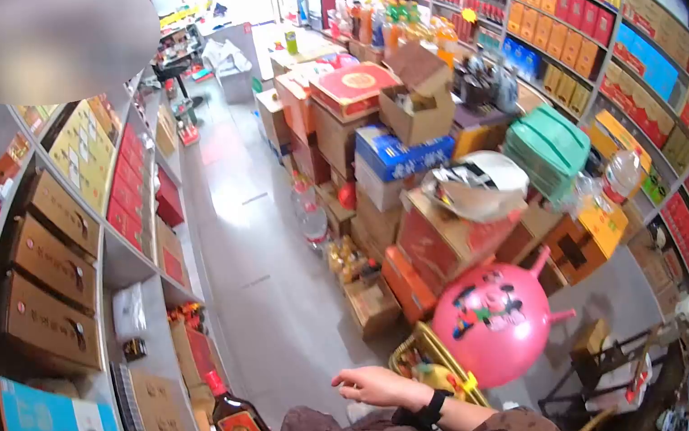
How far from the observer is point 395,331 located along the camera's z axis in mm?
1294

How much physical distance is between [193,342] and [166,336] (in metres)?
0.246

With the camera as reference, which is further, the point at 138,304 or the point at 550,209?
the point at 550,209

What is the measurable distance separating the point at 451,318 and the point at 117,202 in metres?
1.242

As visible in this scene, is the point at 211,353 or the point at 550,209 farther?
the point at 211,353

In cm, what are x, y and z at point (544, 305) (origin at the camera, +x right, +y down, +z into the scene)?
(58.4, 25.0, 62.1)

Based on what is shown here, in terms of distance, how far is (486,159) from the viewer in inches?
30.34

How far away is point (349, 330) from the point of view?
4.690 ft

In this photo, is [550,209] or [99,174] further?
[550,209]

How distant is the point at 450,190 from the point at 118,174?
1245mm

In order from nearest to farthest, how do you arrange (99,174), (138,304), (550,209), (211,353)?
(99,174)
(138,304)
(550,209)
(211,353)

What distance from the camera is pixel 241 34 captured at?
7.823ft

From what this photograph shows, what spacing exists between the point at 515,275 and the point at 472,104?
0.668 meters

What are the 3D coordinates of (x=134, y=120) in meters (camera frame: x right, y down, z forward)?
(-1.253, -0.597, 1.257)

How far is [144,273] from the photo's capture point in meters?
0.864

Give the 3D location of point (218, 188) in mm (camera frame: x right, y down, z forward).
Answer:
(-1051, -237, 2154)

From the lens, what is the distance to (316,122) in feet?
3.874

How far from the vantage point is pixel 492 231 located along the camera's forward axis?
749mm

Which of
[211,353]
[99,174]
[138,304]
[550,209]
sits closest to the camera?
[99,174]

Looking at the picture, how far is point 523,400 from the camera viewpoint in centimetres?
114.6

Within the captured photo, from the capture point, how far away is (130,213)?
0.881 meters

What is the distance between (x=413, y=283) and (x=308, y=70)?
40.93 inches

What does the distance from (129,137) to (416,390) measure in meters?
1.606
